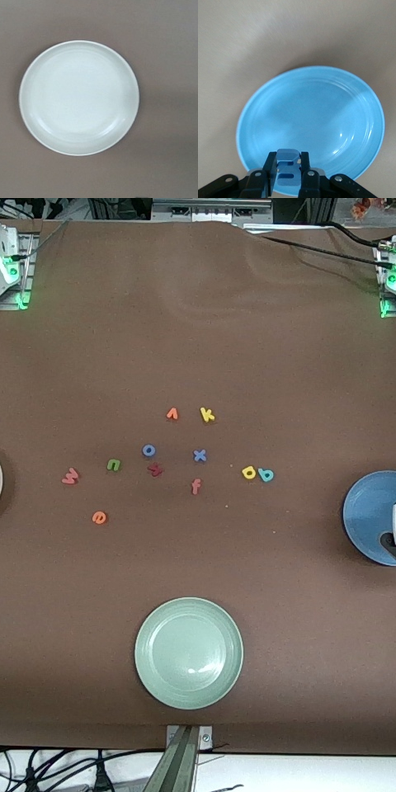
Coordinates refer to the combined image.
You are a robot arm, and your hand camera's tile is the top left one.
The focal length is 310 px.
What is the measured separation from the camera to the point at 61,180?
1.864 ft

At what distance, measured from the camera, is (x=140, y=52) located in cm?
52.3

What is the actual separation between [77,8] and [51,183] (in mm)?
319

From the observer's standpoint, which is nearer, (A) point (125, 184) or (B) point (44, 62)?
(B) point (44, 62)

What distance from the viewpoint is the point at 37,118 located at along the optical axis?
0.523 m

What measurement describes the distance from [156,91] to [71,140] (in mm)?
172

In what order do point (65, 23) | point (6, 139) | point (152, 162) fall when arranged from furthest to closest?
point (152, 162), point (6, 139), point (65, 23)

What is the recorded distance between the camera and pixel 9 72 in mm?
509

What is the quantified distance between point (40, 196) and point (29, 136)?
124mm

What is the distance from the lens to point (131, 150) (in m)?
0.565

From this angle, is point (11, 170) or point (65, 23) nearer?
point (65, 23)

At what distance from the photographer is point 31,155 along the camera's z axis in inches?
21.67

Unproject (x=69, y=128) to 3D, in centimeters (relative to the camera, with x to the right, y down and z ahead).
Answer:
(-5.3, 5.3, 54.1)

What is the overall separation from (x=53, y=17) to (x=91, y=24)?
63 millimetres

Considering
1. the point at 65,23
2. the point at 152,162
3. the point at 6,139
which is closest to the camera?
the point at 65,23

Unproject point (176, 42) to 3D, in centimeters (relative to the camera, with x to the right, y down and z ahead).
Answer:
(12.8, -9.5, 52.4)

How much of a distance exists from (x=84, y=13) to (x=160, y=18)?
0.410ft

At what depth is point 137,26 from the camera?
20.14 inches

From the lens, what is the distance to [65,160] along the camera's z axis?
559 millimetres

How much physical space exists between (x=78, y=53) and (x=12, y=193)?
0.956ft

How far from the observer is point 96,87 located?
0.525 metres

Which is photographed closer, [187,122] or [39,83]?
[39,83]

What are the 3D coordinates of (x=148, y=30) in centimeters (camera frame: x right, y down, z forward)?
(8.1, -11.4, 51.5)
